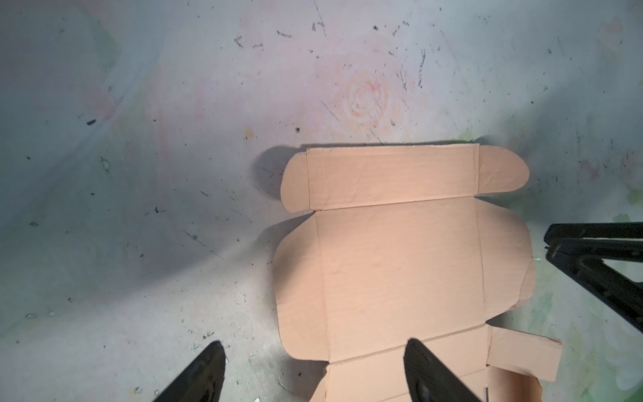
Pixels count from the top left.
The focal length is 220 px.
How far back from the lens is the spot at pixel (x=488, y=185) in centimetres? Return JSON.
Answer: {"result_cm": 19.2}
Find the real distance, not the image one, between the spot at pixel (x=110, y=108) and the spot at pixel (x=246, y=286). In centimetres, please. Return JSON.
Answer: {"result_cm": 13.0}
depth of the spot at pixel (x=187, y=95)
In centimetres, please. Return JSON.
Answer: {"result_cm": 14.2}
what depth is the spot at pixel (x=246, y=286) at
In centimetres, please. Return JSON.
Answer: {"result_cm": 15.3}
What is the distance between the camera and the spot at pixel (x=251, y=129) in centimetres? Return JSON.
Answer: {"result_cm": 15.1}
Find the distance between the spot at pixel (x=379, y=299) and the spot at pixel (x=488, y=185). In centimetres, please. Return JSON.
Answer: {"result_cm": 13.2}
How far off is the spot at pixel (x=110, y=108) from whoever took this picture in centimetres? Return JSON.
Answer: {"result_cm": 13.3}
